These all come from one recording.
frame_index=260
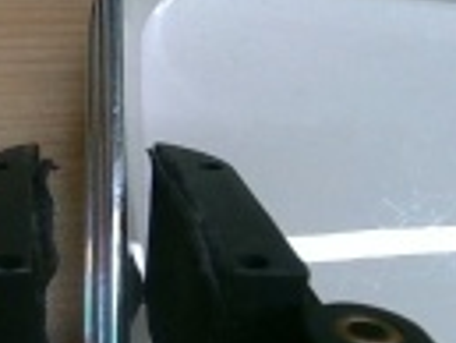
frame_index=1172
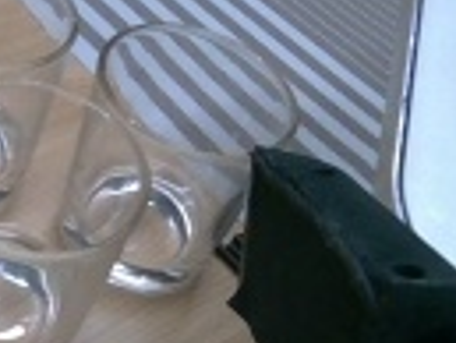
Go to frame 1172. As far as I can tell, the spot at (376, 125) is 17.8 inches from the camera.
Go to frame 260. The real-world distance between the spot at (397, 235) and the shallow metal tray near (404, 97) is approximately 1.4 inches.
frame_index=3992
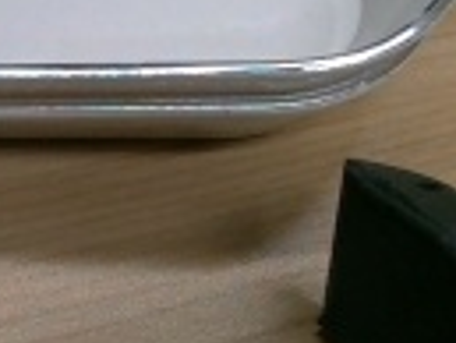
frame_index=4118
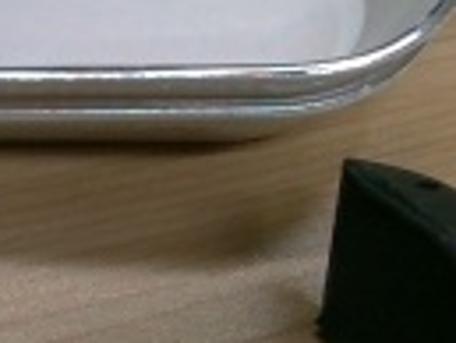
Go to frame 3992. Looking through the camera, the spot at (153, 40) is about 4.9 inches away.
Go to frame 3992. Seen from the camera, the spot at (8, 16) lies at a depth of 4.8 inches.
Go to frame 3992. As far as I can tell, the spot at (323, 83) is 4.0 inches from the camera.
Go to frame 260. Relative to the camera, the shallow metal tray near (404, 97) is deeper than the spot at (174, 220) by 2.8 inches.
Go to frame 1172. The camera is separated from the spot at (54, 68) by 10.4 inches.
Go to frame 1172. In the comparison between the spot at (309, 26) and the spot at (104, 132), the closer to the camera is the spot at (104, 132).
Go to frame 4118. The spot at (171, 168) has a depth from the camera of 4.7 inches.
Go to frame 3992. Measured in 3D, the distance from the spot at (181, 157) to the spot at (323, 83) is 1.1 inches.
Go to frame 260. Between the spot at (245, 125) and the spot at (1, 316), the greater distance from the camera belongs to the spot at (245, 125).
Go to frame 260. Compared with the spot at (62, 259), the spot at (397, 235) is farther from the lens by 1.0 inches.
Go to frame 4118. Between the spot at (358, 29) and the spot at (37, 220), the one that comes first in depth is the spot at (37, 220).
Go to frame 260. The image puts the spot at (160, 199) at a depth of 3.8 inches.
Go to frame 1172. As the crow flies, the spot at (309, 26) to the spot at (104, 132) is 10.8 inches.
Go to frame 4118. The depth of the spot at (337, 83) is 4.0 inches.
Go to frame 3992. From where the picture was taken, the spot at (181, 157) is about 4.7 inches away.
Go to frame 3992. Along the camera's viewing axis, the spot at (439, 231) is 3.2 inches out.
